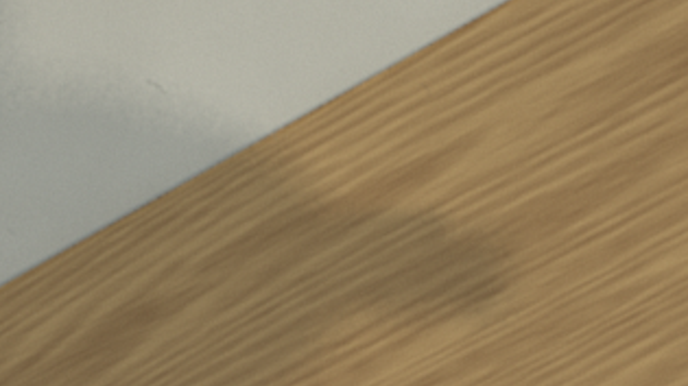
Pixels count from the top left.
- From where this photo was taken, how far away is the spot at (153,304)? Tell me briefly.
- Its depth is about 10.4 inches.
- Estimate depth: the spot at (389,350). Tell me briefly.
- 10.3 inches from the camera.
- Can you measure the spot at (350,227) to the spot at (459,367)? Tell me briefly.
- About 1.8 inches.
